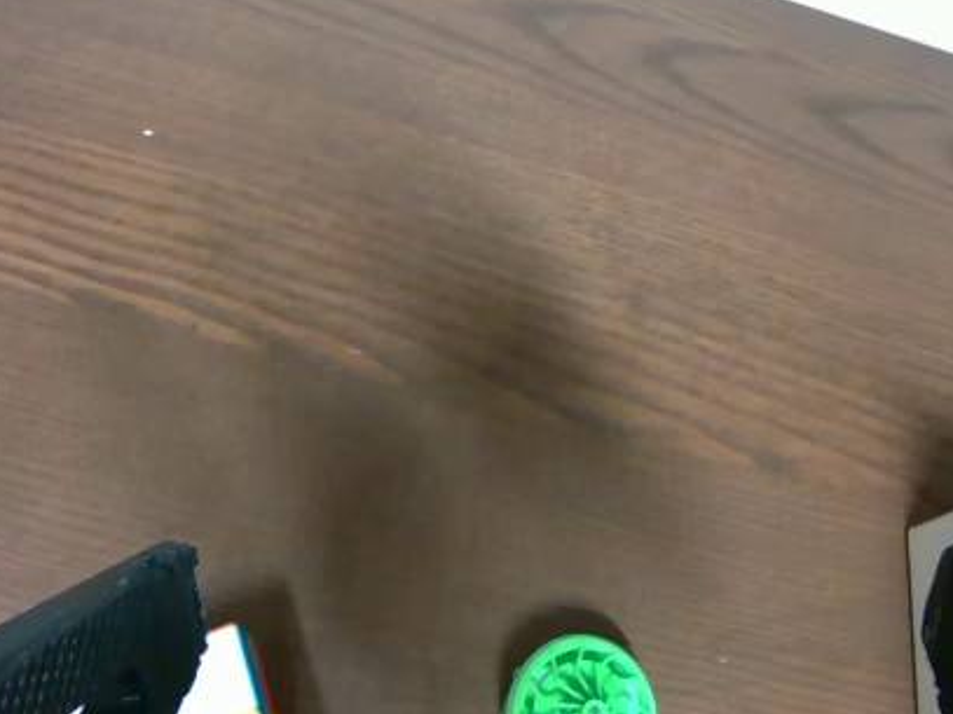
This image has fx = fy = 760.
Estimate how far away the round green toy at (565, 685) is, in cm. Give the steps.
True span ~ 4.8 cm
Endpoints: (511, 685), (649, 685)
Span in the image = 649 - 511 = 138 px
Distance from the camera = focal length * true span / span in the image = 760 * 4.8 / 138 = 26.4 cm
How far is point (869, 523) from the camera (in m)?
0.343
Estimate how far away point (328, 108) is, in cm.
38.8
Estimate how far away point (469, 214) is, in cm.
37.6
